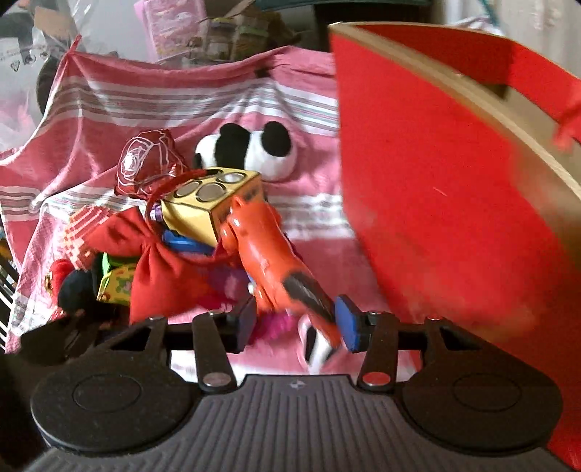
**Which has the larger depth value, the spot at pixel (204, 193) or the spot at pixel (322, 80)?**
The spot at pixel (322, 80).

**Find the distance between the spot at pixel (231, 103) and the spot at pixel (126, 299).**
About 403mm.

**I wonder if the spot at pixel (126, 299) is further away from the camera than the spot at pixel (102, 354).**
Yes.

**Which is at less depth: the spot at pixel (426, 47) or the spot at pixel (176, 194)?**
The spot at pixel (426, 47).

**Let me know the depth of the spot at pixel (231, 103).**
About 481mm.

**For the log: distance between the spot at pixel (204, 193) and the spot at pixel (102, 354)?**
About 287mm.

